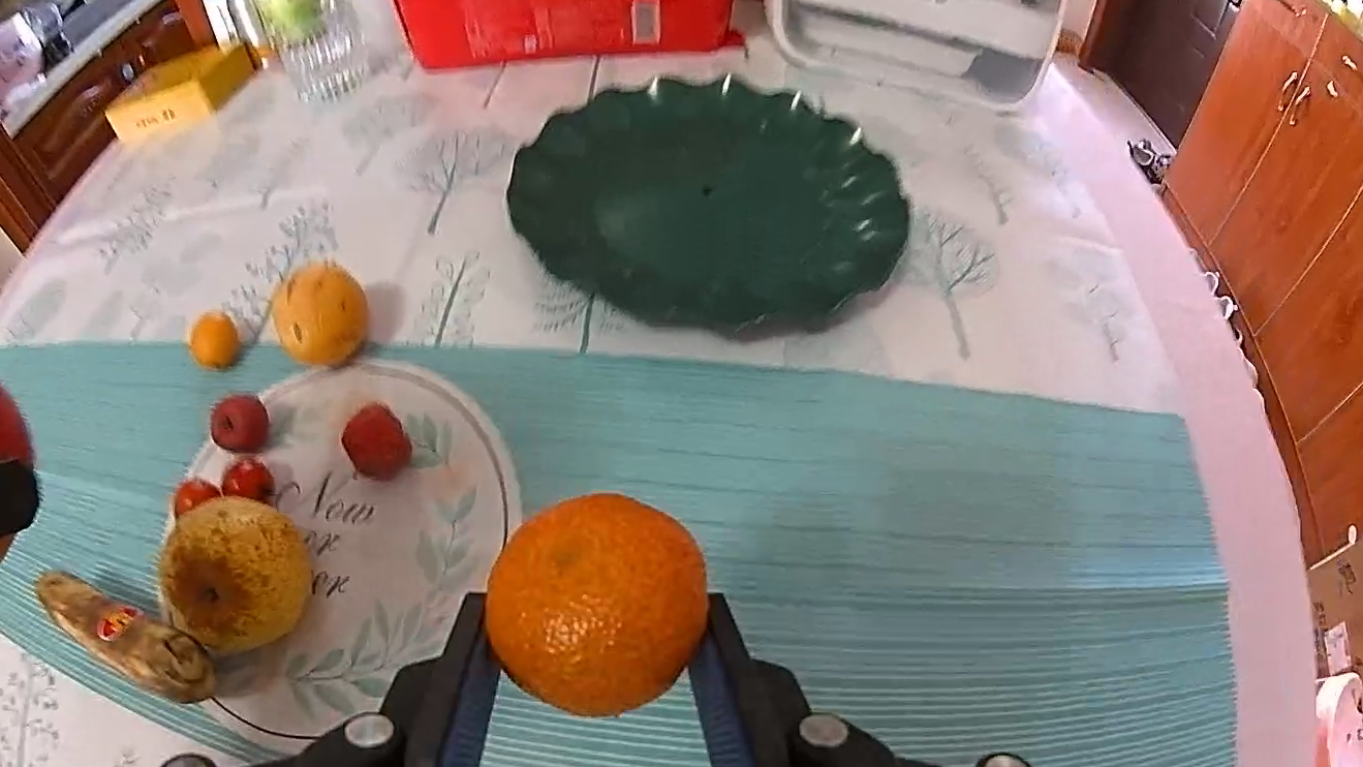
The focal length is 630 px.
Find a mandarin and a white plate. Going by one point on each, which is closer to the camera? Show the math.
Mandarin: pixel (597, 604), depth ~ 9.7 cm
White plate: pixel (447, 480), depth ~ 28.6 cm
Compare the depths: 9.7 < 28.6
Closer: mandarin
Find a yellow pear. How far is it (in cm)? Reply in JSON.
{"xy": [236, 575], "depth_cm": 21.8}
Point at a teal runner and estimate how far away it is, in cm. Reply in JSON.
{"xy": [902, 521], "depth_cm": 25.5}
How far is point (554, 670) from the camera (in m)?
0.10
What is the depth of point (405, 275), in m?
0.35
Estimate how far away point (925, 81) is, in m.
0.42
